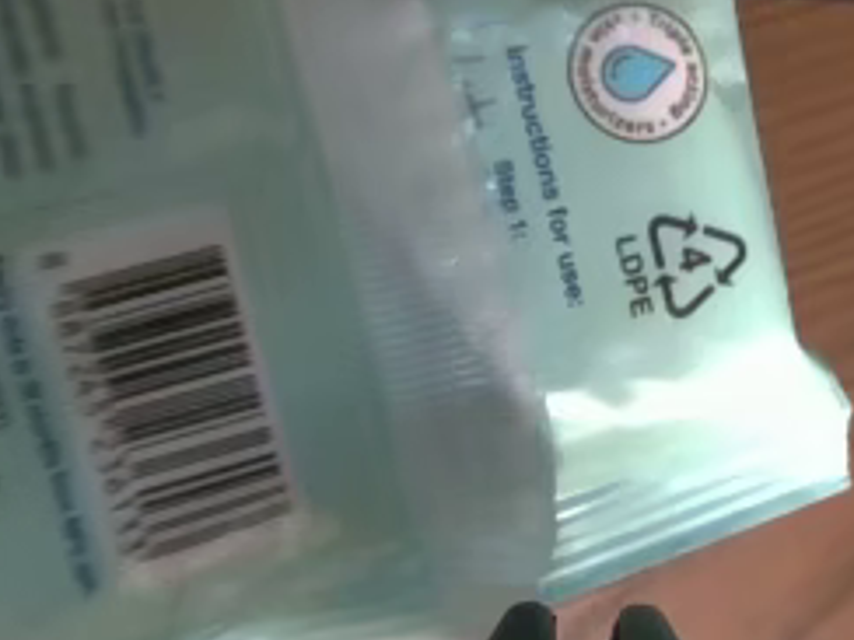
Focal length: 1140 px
What's the distance from my viewpoint to the teal packet at x=348, y=368? In cm, please. Roughly is fine. Format: JSON Answer: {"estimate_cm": 9}
